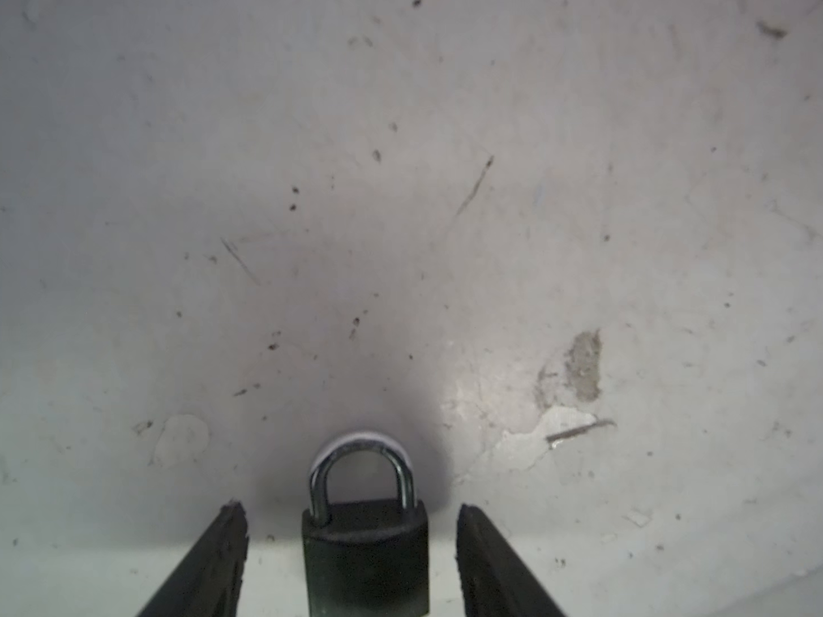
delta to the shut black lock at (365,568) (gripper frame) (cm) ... right 0.3, then down 0.7, then back 0.4
